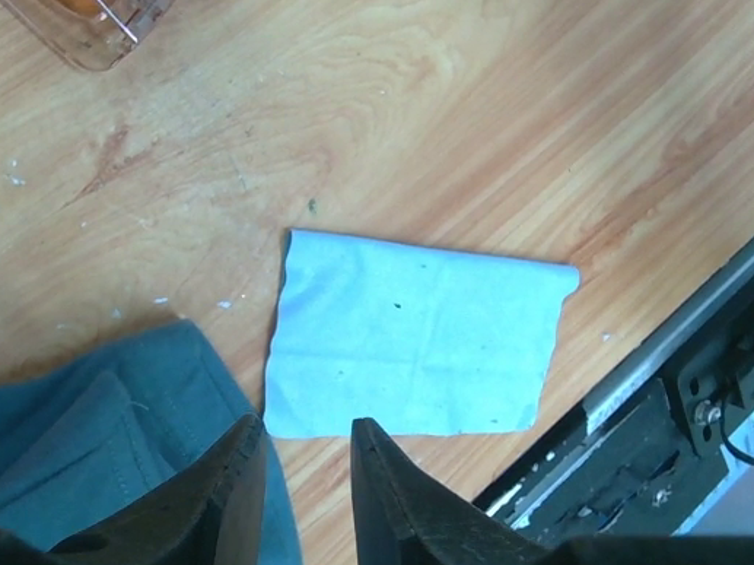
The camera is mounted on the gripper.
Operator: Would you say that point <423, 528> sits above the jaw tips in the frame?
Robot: no
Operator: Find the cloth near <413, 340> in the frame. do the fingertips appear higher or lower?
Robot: lower
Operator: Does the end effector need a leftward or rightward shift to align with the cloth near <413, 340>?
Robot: right
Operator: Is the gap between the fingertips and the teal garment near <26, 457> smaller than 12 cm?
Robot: yes
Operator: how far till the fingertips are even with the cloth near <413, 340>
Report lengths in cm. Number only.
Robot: 7.8
